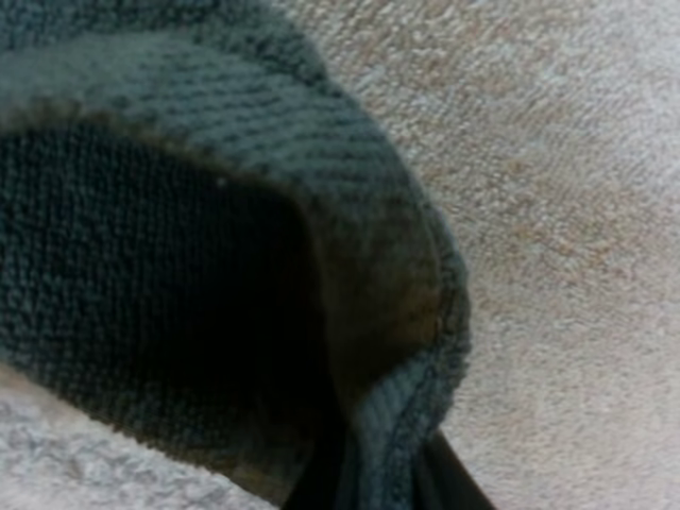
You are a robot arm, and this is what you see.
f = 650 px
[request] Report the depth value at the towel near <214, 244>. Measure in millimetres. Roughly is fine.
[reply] roughly 138 millimetres
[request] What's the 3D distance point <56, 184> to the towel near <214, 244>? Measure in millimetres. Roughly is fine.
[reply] roughly 33 millimetres
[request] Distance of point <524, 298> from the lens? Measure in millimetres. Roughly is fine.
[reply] roughly 198 millimetres
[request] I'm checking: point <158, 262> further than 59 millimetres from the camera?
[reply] yes
